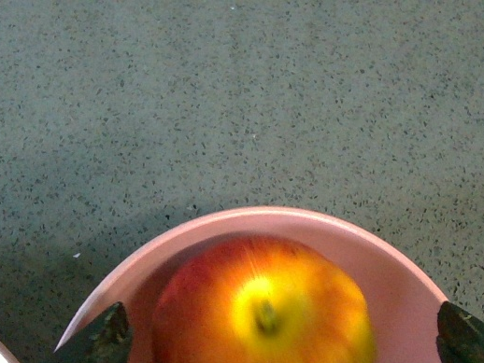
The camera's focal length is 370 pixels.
**how much distance between gripper fingers and the blurred apple located at (262,346)
A rough figure will do.**
1 centimetre

